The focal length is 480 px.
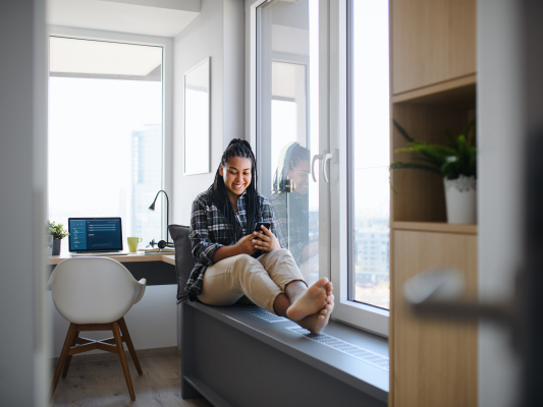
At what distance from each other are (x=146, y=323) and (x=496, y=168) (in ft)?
9.97

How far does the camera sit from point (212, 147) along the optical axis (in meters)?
3.08

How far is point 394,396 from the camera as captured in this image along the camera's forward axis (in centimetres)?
109

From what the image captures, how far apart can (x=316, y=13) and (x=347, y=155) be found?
2.38 ft

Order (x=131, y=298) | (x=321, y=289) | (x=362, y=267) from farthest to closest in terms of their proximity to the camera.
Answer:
(x=131, y=298) → (x=362, y=267) → (x=321, y=289)

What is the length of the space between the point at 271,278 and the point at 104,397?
1.23 m

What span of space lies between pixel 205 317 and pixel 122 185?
67.8 inches

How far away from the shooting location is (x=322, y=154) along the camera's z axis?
2.12 m

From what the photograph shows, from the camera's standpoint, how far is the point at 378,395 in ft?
3.90

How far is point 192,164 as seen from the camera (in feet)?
11.1

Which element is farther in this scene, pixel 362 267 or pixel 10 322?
pixel 362 267

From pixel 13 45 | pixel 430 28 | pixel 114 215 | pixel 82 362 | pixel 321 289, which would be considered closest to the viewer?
pixel 13 45

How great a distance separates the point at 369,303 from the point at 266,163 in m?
1.15

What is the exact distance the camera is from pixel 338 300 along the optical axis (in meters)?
2.05

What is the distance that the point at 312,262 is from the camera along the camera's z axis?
2299 mm

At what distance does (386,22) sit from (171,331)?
251 cm

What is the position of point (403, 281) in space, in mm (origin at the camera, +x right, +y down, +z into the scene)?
(289, 170, 1044)

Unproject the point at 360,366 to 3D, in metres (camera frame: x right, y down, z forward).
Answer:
(0.25, 0.46, 1.35)

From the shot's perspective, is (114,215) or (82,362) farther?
(114,215)

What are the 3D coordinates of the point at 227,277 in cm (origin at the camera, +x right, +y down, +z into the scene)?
(-19, 33, 211)

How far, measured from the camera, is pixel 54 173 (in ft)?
11.7

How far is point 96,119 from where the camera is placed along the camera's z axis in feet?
12.1

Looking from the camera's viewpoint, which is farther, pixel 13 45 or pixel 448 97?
pixel 448 97
